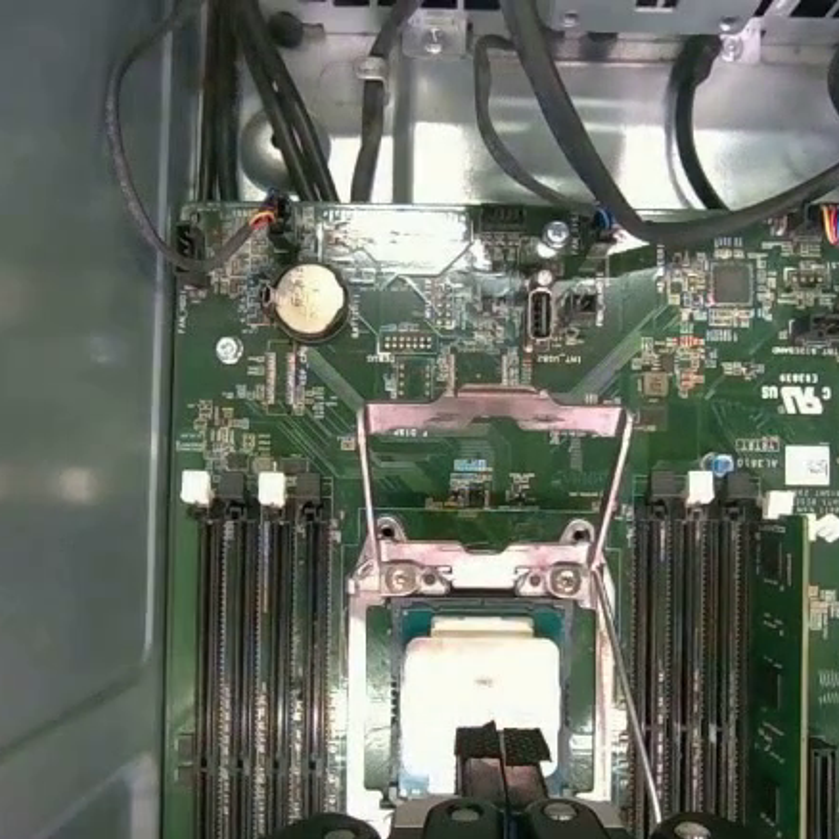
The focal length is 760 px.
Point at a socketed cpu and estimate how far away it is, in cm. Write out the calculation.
Pixel: (468, 675)
Opposite edges: (399, 705), (562, 705)
Apparent size = 562 - 399 = 163 px
Physical size ≈ 4.6 cm
Distance = focal length · physical size / apparent size = 760 · 4.6 / 163 = 21.4 cm
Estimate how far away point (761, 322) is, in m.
0.225
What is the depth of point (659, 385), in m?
0.221
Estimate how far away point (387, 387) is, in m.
0.223
